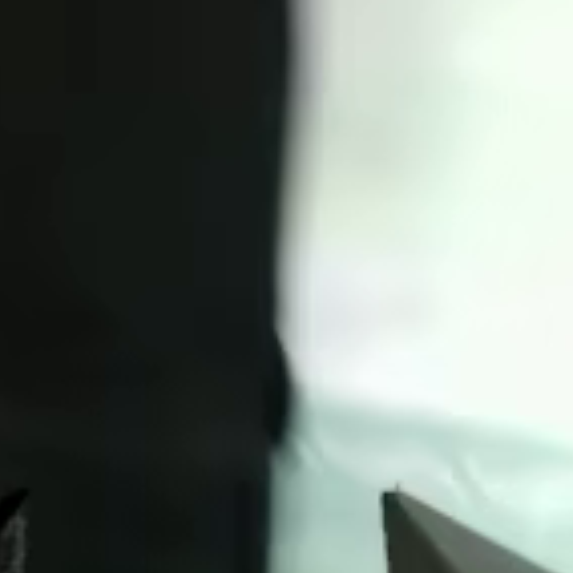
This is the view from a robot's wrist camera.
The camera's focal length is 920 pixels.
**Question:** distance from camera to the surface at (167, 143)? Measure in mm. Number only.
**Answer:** 203

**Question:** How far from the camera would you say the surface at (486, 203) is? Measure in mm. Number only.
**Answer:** 189

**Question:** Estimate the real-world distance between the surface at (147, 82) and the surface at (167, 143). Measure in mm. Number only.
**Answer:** 14

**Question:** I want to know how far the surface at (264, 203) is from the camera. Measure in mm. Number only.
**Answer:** 205

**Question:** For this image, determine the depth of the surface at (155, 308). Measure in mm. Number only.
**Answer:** 231

